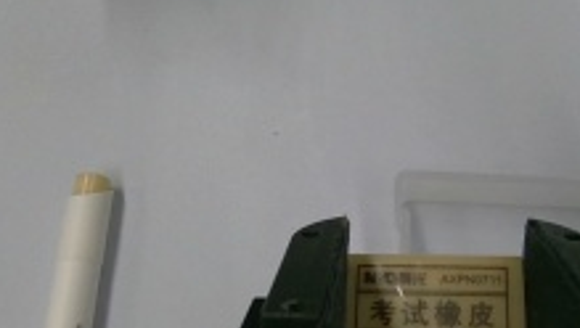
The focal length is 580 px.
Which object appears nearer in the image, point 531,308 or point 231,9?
point 531,308

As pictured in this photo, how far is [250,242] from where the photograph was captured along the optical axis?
0.186 meters

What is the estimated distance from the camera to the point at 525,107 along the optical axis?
0.190 meters

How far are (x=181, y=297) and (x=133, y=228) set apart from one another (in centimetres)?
2.9

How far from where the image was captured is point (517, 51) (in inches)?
7.88

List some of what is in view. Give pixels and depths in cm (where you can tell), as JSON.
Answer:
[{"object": "clear plastic case", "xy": [507, 205]}, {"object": "white pen", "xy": [72, 302], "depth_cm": 17.5}, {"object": "tabletop", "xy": [213, 35], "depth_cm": 22.1}]

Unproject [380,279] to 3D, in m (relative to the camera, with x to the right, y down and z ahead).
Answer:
(0.014, 0.018, 0.086)

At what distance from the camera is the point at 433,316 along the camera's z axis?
0.265 ft

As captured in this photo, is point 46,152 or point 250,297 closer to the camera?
point 250,297

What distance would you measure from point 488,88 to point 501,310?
0.132 metres

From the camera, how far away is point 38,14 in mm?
236

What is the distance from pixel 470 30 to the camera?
20.7 cm

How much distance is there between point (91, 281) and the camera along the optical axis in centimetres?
18.0

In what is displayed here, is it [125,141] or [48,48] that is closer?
[125,141]

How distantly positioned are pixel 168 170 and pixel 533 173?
0.397ft

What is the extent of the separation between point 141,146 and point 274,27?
64mm

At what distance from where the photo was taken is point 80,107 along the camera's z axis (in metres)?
0.216

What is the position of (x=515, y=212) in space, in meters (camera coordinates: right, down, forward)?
(0.072, 0.015, 0.175)
